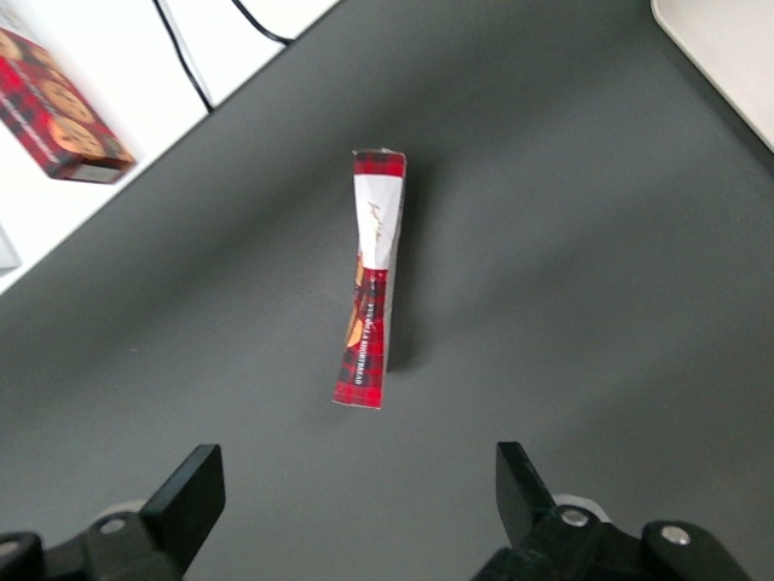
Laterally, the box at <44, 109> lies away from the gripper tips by 29.4 centimeters to the left.
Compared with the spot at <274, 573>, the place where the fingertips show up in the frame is higher.
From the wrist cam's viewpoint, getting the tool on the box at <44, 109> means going up.
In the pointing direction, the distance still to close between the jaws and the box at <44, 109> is 28.5 centimeters.
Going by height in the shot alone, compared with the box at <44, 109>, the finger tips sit lower.
